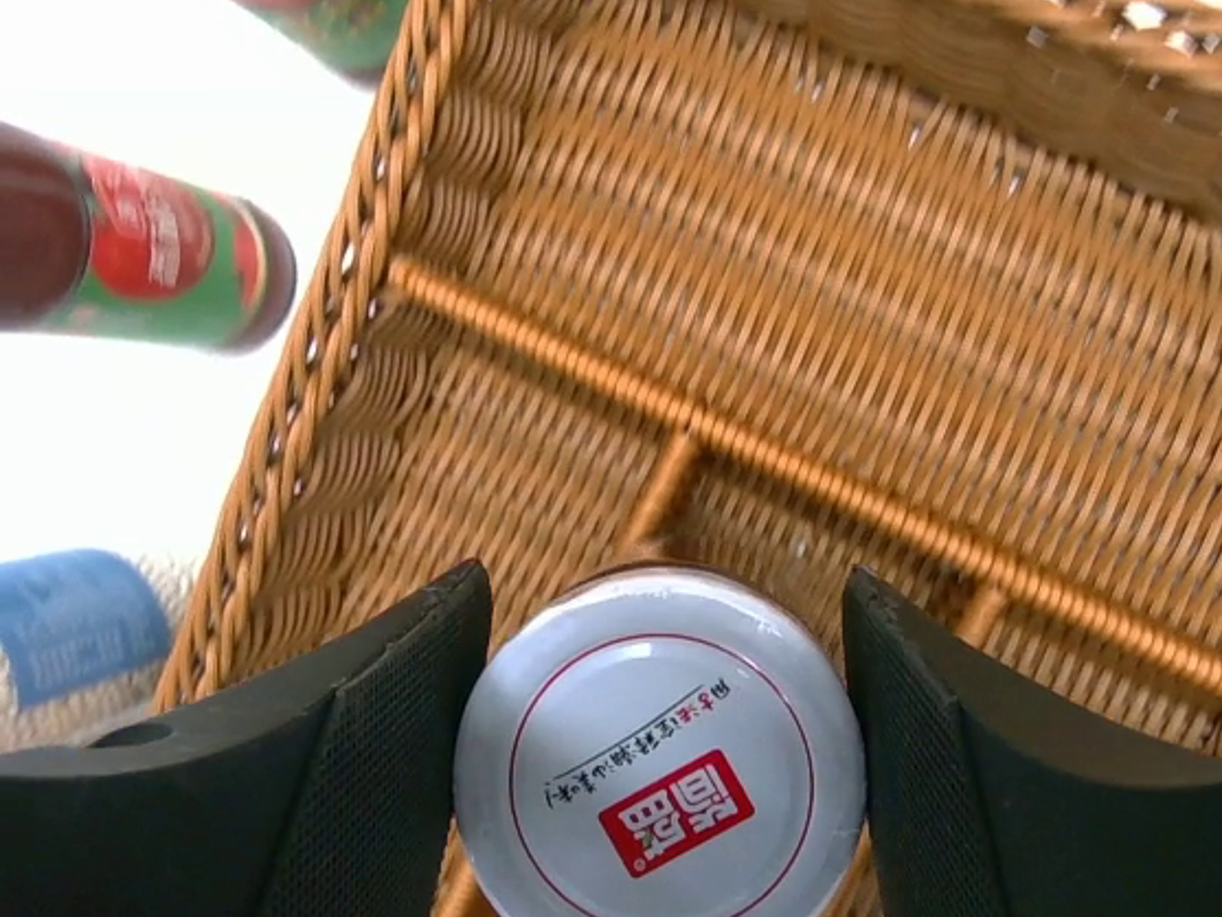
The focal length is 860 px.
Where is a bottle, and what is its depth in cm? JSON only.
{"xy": [115, 251], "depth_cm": 21.6}
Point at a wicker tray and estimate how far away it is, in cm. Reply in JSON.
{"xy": [972, 277], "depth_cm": 24.6}
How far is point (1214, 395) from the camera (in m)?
0.238
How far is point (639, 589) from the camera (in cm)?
11.9
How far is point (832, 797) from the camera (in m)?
0.119
